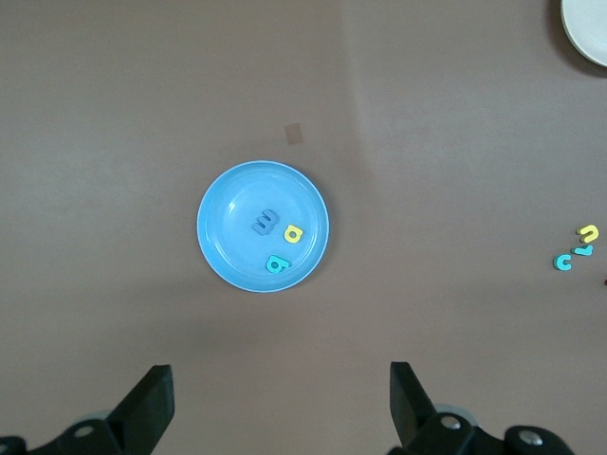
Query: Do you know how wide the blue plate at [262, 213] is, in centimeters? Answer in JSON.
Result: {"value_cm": 19.6}
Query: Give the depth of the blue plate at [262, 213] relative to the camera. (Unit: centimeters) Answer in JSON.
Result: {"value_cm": 56.3}
